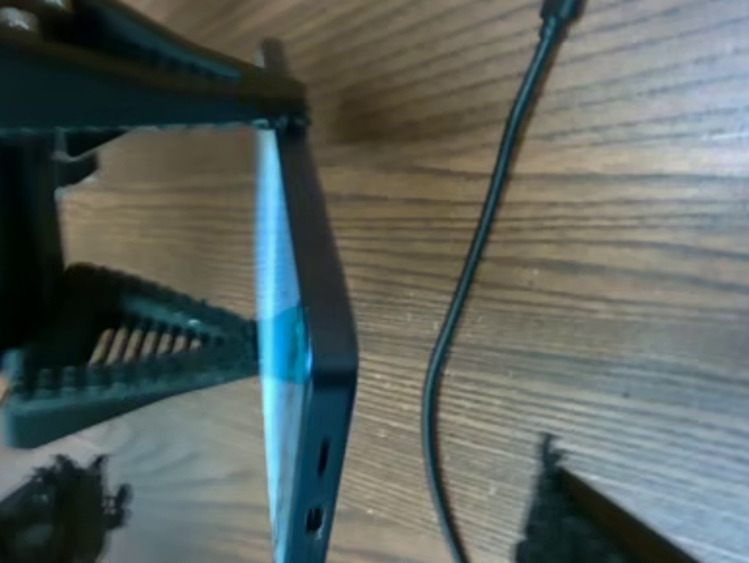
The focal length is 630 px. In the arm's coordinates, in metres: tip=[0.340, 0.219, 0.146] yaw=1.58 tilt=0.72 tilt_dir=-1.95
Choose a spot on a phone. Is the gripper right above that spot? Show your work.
Phone: pixel (307, 327)
Going straight down, the gripper lands at: (336, 484)
Offset right in the image ≈ -0.004 m
Offset up in the image ≈ 0.026 m
Image right, in the arm's axes = (cos(yaw), sin(yaw)) = (cos(1.58), sin(1.58)) = (-0.009, 1.000)
Image up, in the arm's axes = (-sin(yaw), cos(yaw)) = (-1.000, -0.009)
Move = offset right · image right + offset up · image up = -0.004 · (-0.009, 1.000) + 0.026 · (-1.000, -0.009) = (-0.026, -0.004) m
Goal = tip + move = (0.340, 0.219) + (-0.026, -0.004) = (0.314, 0.215) m
Distance to move = √((-0.026)² + (-0.004)²) = 0.026 m
Lined up (within 0.02 m)? 0.026 ≥ 0.02, so no
